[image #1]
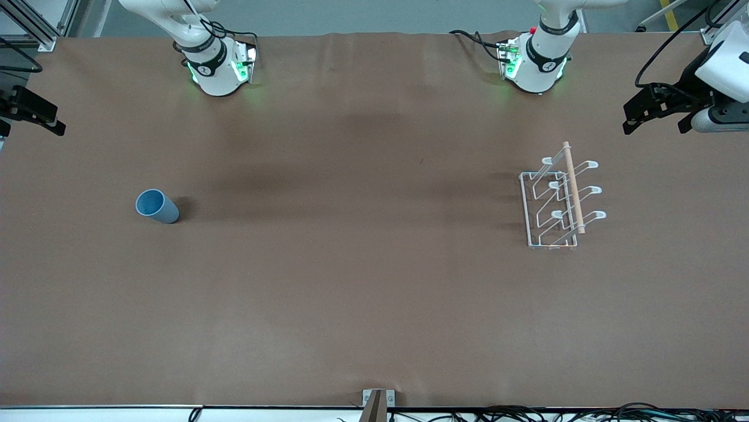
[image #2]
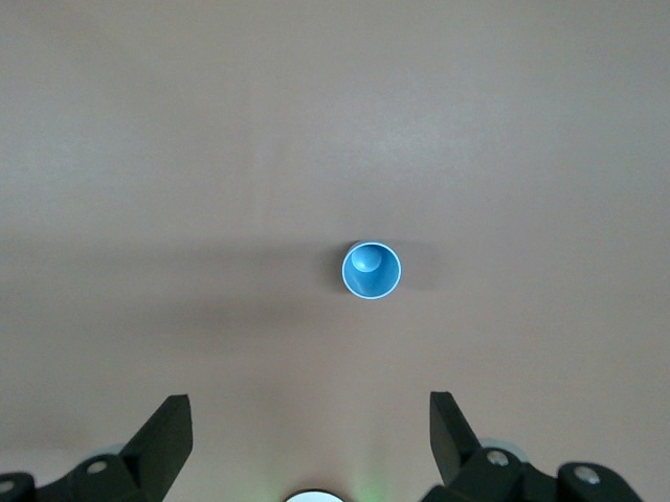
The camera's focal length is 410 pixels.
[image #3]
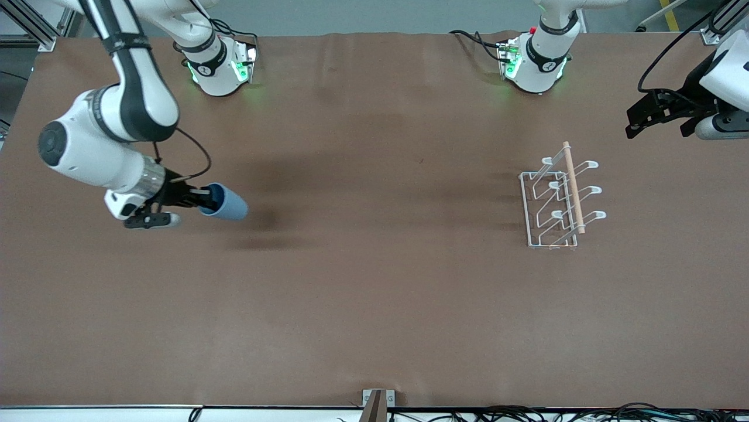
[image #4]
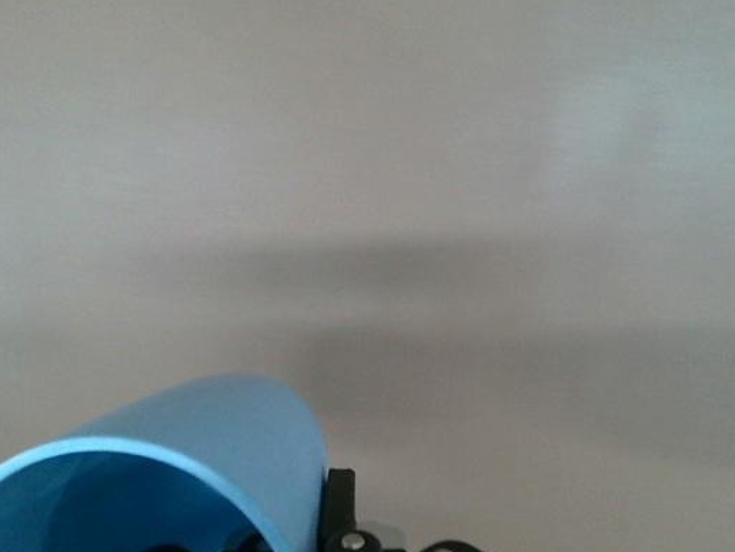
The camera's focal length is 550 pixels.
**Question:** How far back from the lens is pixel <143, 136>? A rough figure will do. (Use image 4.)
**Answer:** 382 mm

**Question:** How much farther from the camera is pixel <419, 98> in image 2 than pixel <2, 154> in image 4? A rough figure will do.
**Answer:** 182 mm

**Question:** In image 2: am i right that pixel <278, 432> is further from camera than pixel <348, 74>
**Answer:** yep

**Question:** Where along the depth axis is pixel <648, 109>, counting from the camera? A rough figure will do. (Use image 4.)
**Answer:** 290 mm

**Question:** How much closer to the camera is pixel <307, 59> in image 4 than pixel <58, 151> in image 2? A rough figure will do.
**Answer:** 285 mm

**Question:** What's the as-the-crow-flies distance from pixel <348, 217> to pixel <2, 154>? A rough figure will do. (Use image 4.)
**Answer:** 285 mm

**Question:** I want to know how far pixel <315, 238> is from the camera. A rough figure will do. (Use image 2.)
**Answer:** 643 mm

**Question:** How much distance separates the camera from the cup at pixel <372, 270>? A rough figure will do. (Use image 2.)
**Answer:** 640 mm

